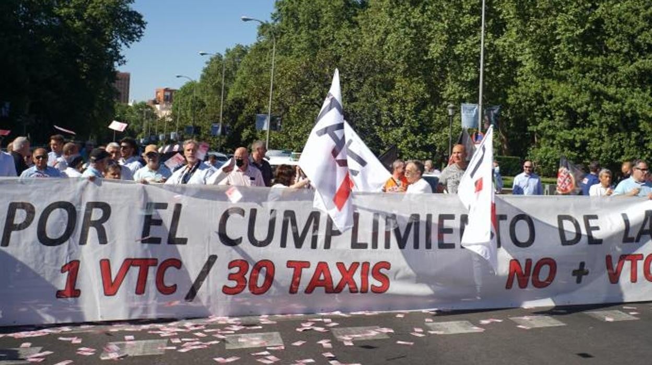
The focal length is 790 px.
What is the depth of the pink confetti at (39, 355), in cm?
599.6
